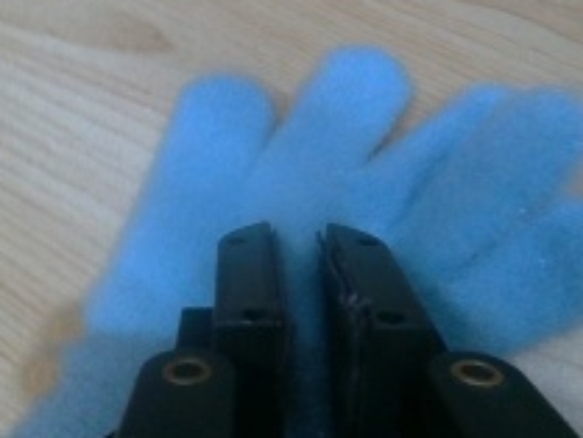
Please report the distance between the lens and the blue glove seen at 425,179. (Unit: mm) 108
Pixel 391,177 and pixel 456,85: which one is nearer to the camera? pixel 391,177
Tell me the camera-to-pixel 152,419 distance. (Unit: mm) 61
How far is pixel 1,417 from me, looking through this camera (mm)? 102
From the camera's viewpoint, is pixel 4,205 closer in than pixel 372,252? No.
